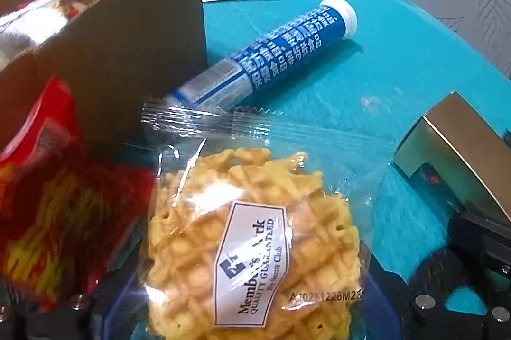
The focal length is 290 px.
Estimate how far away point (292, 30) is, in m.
0.16
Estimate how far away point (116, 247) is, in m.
0.12
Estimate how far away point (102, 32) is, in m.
0.09
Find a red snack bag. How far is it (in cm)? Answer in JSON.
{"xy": [27, 217], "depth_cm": 8.6}
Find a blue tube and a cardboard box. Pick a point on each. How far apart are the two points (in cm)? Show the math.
Blue tube: pixel (269, 57), depth ≈ 15.0 cm
Cardboard box: pixel (117, 52), depth ≈ 10.6 cm
Difference across the image ≈ 6.7 cm
Depth difference = 15.0 - 10.6 = 4.4 cm
Distance = √(difference across the image² + depth difference²) = √(6.7² + 4.4²) = 8.0 cm
